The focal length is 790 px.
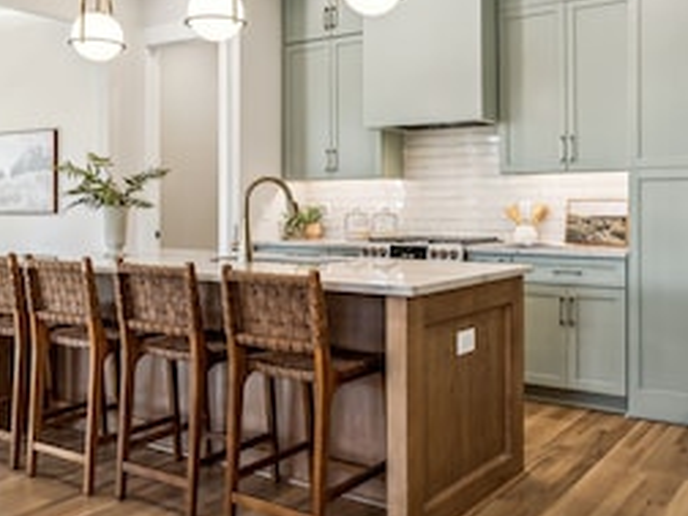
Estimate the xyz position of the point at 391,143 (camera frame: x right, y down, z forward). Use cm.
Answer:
(35, -81, 552)

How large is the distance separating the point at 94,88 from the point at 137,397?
374 centimetres

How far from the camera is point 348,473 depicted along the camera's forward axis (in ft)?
10.2

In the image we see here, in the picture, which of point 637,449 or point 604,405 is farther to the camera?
point 604,405

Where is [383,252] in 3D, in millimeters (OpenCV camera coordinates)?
(265, -44, 5082)

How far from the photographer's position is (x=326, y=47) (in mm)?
5714

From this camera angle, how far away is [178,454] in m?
3.49

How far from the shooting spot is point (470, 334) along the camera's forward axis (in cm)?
292

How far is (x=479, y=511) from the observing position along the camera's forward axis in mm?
2970

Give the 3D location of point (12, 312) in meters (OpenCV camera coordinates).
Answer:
(-1.46, 0.23, 3.63)

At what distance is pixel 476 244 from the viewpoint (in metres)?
4.73

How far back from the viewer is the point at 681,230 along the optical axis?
160 inches

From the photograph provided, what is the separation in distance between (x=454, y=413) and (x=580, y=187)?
246cm

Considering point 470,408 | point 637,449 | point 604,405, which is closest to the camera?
point 470,408

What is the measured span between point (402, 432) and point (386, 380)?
216mm

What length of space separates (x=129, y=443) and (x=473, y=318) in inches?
56.2

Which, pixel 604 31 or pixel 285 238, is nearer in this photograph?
pixel 604 31

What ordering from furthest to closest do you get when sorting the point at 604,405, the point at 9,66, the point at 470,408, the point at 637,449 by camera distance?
1. the point at 9,66
2. the point at 604,405
3. the point at 637,449
4. the point at 470,408

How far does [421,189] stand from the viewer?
5568 millimetres

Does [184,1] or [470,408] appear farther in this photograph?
[184,1]

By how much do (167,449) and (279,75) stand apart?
10.4 ft

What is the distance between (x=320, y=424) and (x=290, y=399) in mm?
701

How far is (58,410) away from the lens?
12.0ft
